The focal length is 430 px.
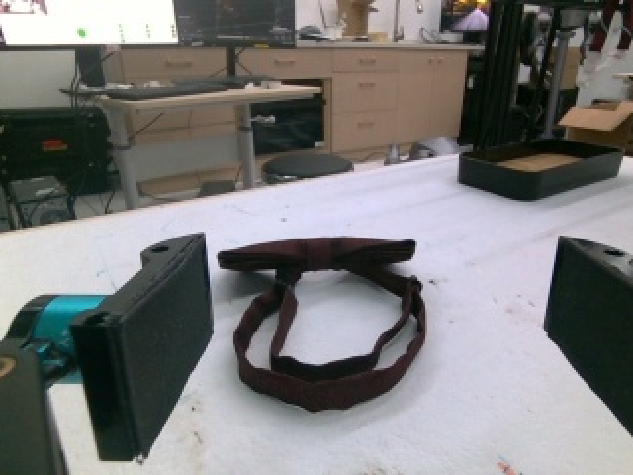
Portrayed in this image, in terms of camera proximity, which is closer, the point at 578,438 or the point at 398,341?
the point at 578,438

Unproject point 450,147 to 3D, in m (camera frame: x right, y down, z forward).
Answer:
(0.794, -0.534, 2.507)

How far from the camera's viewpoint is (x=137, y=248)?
33.1 cm

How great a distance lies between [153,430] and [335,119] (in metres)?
3.03

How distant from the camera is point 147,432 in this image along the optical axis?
70 mm

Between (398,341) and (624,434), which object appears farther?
(398,341)

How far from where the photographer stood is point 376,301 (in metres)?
0.25

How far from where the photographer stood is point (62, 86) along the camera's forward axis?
2620 millimetres

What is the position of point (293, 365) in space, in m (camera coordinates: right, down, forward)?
(-0.009, 0.054, 0.183)

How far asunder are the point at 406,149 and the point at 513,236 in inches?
122.98

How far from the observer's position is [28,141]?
225.7 cm

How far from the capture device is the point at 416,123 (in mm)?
3325

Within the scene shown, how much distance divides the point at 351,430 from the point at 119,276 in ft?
0.65

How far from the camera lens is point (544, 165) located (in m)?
0.51

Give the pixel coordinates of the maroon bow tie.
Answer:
(323, 317)

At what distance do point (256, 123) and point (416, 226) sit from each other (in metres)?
2.52

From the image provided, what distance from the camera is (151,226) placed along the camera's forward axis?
0.37 m

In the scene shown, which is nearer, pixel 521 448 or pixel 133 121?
pixel 521 448
